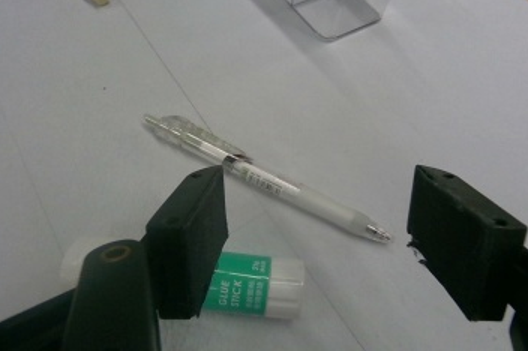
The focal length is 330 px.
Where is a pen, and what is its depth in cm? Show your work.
Position in the image: (173, 129)
Endpoints: (148, 115), (390, 241)
Size in pixels = √((390 − 148)² + (241 − 115)²) = 273 px
Physical size ≈ 14.8 cm
Depth = focal length × physical size / size in pixels = 330 × 14.8 / 273 = 17.9 cm
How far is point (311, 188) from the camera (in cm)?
17.6
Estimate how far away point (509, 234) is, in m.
0.07
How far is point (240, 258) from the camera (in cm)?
13.8
